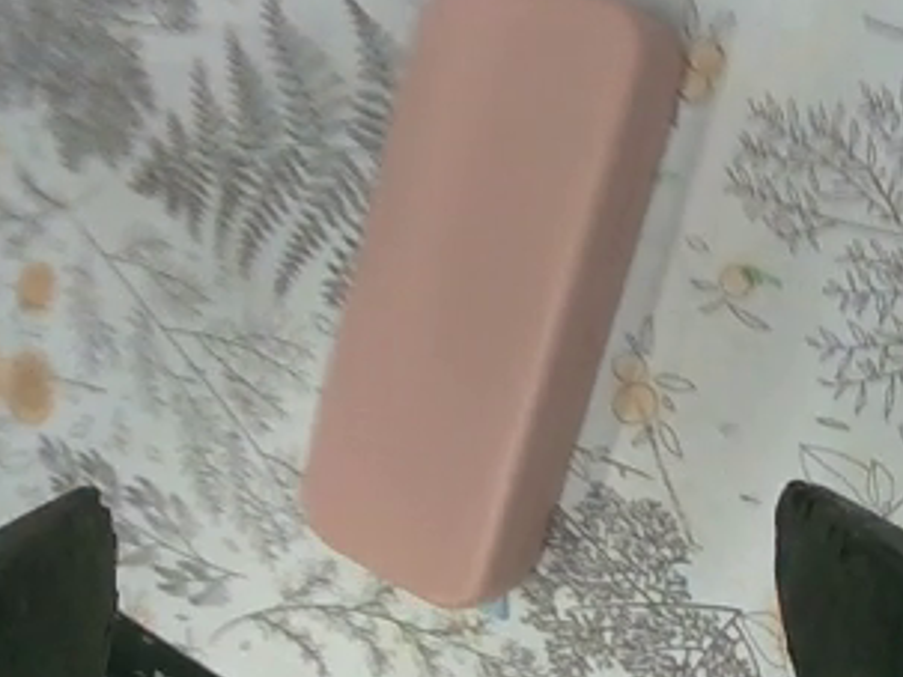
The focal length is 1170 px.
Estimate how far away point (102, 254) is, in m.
0.428
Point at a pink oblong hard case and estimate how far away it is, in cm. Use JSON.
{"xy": [537, 96], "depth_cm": 29.0}
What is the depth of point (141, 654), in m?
0.424
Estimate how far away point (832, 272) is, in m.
0.282
